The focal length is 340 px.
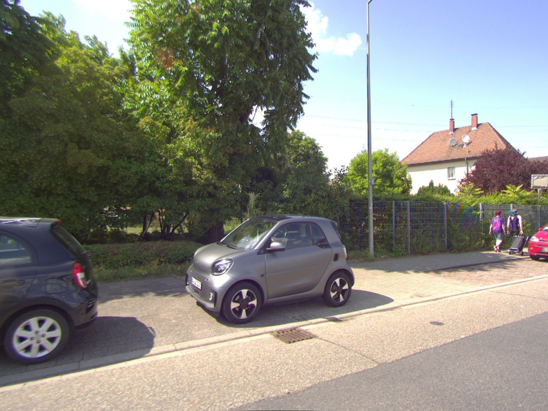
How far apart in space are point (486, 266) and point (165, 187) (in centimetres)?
944

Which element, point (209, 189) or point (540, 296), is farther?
point (209, 189)

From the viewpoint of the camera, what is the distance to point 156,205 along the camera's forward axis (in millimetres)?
9239

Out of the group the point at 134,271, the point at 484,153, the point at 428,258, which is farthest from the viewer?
the point at 484,153

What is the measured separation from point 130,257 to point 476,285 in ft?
26.9

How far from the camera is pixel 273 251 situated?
5.10 metres

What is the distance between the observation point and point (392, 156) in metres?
33.8

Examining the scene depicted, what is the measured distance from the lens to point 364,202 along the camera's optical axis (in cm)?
1328

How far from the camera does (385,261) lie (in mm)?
10545

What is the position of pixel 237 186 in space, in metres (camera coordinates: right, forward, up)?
(-1.12, 10.36, 0.57)

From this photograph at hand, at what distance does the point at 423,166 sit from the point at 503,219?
25.4 metres

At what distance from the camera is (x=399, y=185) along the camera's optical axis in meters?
30.6

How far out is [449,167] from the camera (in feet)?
123

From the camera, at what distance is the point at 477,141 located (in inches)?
1356

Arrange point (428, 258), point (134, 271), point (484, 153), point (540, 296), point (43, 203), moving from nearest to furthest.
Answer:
point (540, 296), point (134, 271), point (43, 203), point (428, 258), point (484, 153)

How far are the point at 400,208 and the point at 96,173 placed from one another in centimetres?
1034

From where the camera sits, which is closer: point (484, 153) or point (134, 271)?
point (134, 271)

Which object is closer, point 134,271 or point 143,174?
point 134,271

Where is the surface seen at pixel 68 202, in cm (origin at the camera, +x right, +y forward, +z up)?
(-555, 927, 7)

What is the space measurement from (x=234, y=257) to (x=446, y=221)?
11.7 meters

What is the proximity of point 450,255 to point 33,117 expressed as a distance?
513 inches

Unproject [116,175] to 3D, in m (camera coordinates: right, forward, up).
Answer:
(-4.24, 9.18, 0.77)

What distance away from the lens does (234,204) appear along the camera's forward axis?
1045 centimetres
